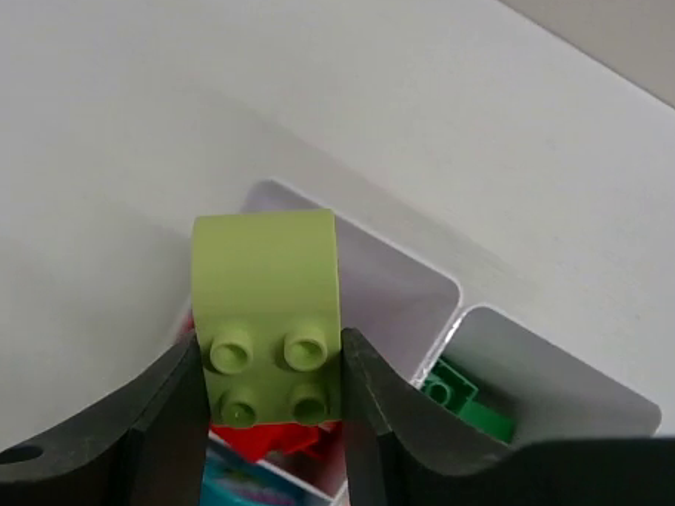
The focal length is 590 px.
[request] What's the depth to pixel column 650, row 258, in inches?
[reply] ~16.3 inches.
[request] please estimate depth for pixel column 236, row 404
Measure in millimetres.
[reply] ~135 millimetres.
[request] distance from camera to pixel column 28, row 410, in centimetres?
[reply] ~30.5 centimetres.
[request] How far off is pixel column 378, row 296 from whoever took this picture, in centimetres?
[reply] ~27.2 centimetres.
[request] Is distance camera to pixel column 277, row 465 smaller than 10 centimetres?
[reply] No.
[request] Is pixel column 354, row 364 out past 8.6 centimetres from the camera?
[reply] Yes.
